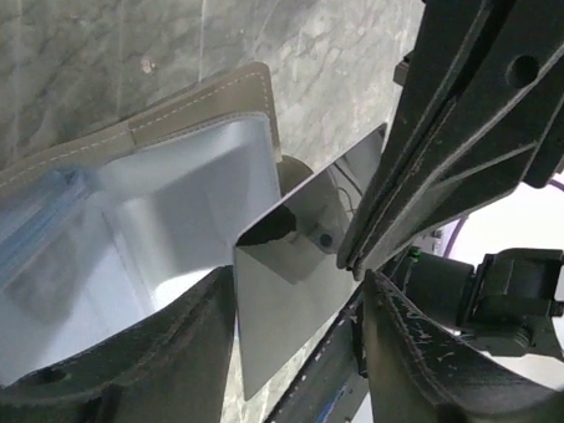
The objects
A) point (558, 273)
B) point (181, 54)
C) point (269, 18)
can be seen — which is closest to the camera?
point (181, 54)

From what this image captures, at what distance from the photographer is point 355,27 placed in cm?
32.1

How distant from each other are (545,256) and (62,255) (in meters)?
0.389

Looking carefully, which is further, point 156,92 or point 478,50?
point 156,92

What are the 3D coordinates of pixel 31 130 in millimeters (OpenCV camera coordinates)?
(-69, -23, 154)

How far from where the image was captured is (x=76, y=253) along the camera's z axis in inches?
5.86

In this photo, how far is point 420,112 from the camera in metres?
0.164

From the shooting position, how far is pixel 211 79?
0.709 feet

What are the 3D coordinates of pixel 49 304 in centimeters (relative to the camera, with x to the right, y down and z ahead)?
(-5.9, 2.4, 14.1)

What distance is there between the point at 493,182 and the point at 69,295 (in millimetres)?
148

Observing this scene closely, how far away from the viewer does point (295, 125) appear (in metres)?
0.282

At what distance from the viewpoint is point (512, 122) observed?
7.13 inches

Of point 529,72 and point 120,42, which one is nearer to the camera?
point 529,72

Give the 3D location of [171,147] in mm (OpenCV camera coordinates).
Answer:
(-34, -20, 169)

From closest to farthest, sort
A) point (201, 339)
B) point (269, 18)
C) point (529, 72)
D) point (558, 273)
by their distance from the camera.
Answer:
point (201, 339) → point (529, 72) → point (269, 18) → point (558, 273)

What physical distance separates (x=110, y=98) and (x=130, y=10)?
0.029 metres

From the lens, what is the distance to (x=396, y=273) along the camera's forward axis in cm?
47.8

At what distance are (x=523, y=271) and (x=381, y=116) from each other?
0.573 ft

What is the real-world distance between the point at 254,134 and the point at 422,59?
0.205 ft

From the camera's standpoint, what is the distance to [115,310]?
0.166 meters

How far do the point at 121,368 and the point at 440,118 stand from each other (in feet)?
0.393

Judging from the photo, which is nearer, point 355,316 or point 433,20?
point 433,20

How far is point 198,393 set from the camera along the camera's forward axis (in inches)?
3.82
